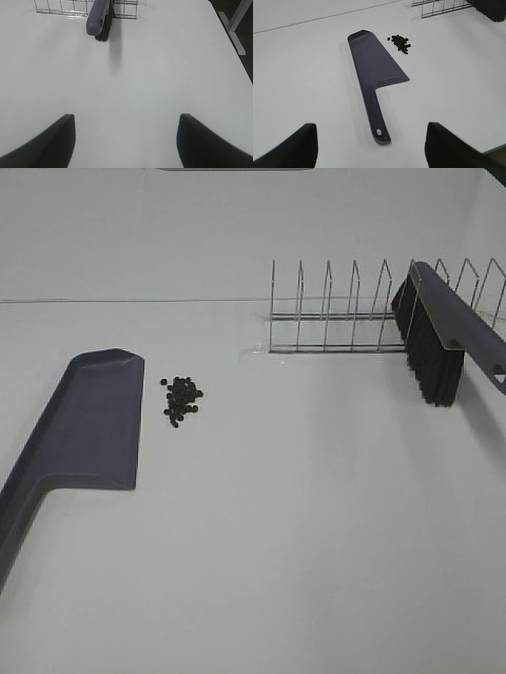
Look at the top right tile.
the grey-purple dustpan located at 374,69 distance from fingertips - 15.7 inches.
